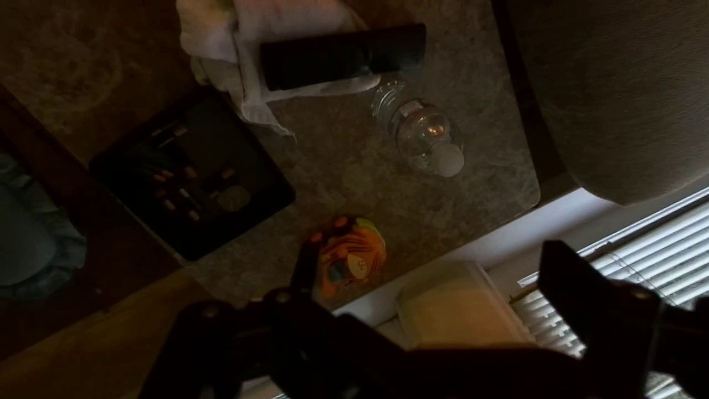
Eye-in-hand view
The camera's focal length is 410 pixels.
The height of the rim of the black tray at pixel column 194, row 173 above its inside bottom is 0.04 metres.
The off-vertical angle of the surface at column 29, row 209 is 82 degrees.
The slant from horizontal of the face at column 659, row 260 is 57 degrees.
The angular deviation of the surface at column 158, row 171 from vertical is 85 degrees.
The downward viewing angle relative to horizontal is 59 degrees.
